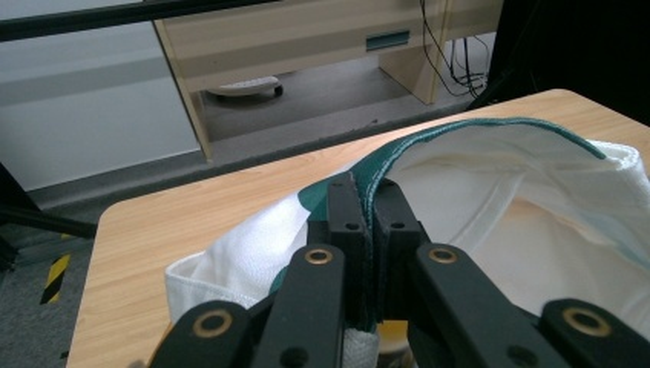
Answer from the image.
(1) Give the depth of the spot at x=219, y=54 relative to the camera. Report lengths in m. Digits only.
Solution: 1.29
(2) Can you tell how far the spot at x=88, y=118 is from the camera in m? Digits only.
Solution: 1.23
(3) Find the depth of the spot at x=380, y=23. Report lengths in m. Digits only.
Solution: 1.43
